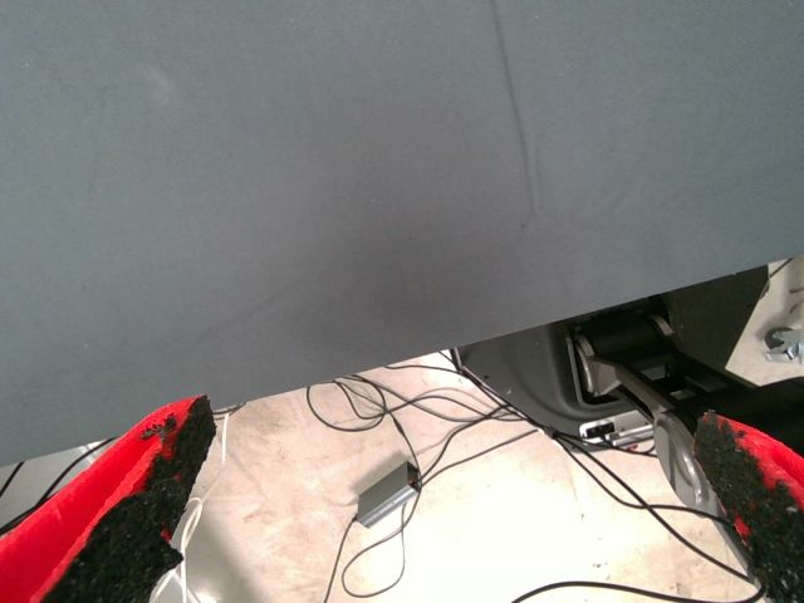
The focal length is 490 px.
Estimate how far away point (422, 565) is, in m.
1.85
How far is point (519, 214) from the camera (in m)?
0.29
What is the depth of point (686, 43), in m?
0.25
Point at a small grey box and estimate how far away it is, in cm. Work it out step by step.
Location: (387, 493)
Edges: (355, 518), (419, 472)
Apparent size = sqrt((419 - 355)^2 + (518 - 472)^2) = 79 px
True size: about 27.7 cm
Depth = focal length * true size / apparent size = 490 * 27.7 / 79 = 171.8 cm
